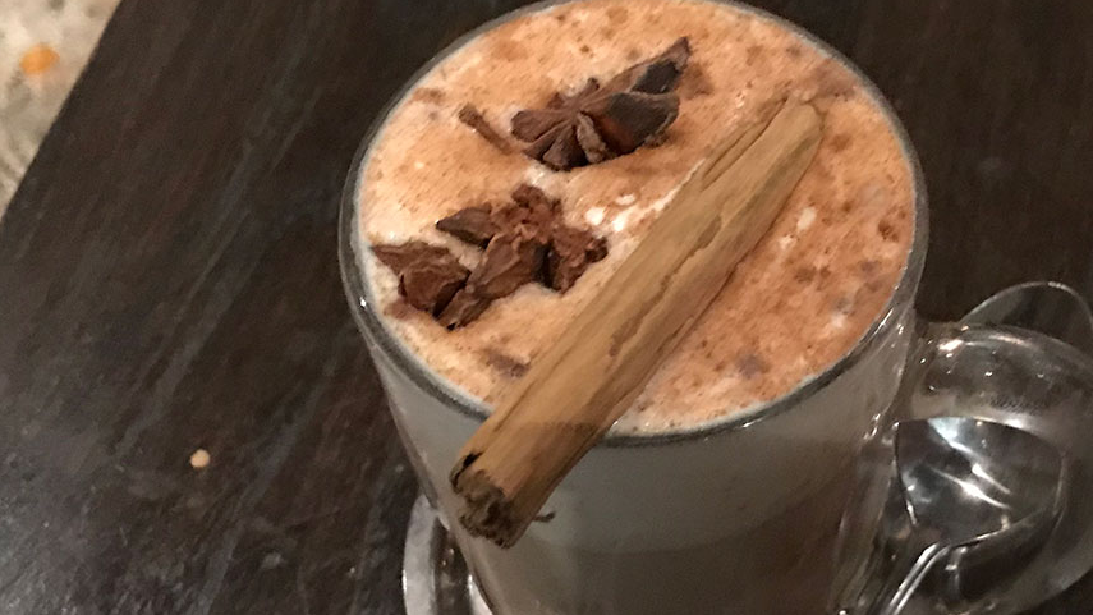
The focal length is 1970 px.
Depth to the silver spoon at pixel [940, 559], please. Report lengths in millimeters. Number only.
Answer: 344
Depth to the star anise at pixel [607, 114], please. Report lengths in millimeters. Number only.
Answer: 276
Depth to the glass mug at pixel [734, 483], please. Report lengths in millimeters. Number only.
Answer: 268
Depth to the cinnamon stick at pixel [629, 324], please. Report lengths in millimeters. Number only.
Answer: 252
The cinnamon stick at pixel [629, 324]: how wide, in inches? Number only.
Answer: 0.5
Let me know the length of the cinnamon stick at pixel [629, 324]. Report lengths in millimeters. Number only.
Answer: 69
